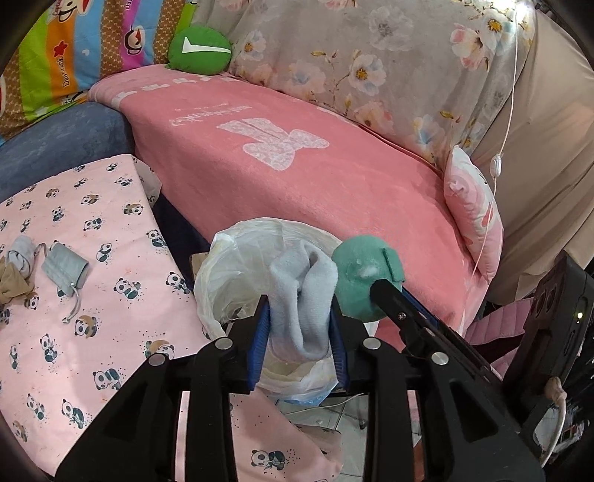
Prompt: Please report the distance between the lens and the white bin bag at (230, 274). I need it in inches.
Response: 13.2 in

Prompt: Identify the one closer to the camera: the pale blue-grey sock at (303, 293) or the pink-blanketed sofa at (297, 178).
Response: The pale blue-grey sock

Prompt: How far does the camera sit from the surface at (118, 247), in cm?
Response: 24.4 cm

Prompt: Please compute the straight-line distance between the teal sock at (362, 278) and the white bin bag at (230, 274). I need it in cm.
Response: 22.6 cm

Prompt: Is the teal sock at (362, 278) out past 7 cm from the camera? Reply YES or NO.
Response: YES

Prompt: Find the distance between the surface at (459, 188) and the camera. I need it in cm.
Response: 48.8 cm

